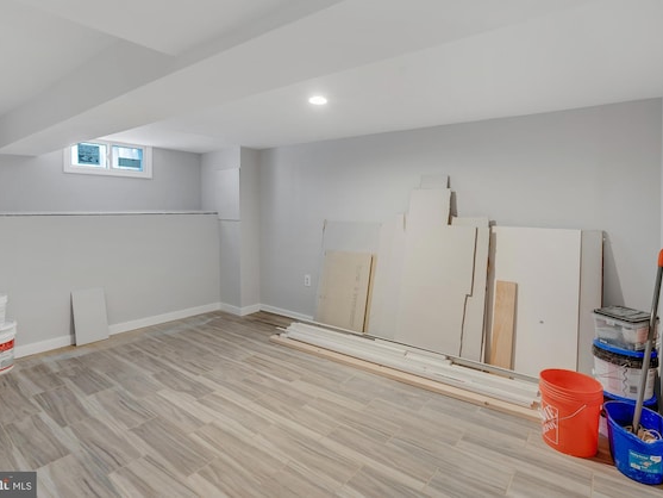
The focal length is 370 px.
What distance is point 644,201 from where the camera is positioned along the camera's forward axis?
2.63 metres

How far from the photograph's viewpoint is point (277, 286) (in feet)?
16.4

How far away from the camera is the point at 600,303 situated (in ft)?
9.04

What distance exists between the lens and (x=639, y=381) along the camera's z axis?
213 centimetres

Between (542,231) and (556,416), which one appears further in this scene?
(542,231)

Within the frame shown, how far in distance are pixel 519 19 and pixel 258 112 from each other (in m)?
2.34

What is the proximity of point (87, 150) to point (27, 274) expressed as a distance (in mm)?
1664

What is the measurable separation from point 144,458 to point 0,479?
69 cm

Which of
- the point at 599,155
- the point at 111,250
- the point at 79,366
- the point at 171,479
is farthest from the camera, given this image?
the point at 111,250

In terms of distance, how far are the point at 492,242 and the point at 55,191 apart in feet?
15.3

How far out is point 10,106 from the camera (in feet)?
10.6

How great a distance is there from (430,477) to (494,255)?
1.93 m

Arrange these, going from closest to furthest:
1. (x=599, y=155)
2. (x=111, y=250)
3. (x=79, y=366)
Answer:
(x=599, y=155)
(x=79, y=366)
(x=111, y=250)

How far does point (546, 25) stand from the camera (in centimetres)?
162

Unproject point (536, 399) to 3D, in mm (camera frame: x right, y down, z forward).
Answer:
(1462, 1075, 2649)

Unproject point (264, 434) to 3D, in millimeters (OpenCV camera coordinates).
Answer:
(-421, 1169, 2370)

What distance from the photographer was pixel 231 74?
187 cm

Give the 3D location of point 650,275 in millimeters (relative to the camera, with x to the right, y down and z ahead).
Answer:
(2271, 190, 2629)

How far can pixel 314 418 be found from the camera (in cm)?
255

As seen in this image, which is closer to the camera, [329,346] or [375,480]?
[375,480]

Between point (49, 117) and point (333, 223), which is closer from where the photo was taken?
point (49, 117)

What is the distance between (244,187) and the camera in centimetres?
492

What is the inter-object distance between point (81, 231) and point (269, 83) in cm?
314
